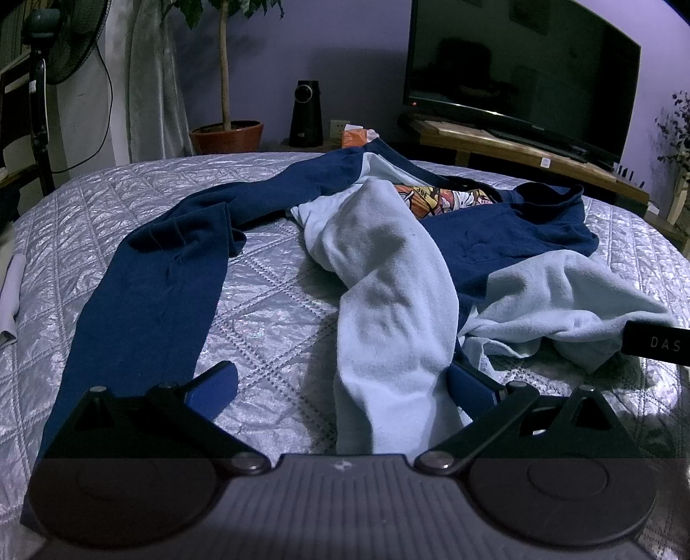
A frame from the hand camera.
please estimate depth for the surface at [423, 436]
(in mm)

approximately 111 millimetres

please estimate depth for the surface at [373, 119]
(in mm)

approximately 1101 millimetres

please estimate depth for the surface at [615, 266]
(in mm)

approximately 251 millimetres

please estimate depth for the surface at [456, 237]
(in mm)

approximately 232 millimetres

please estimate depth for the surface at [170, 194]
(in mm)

approximately 318 millimetres

